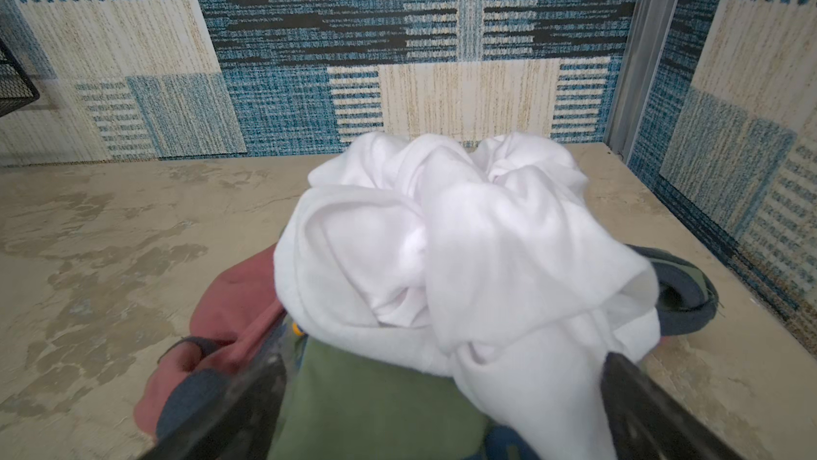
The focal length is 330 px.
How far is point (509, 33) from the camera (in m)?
0.439
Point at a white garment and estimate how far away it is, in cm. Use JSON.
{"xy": [452, 267], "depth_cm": 11.1}
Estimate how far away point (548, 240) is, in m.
0.112
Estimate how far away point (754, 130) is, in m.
0.308
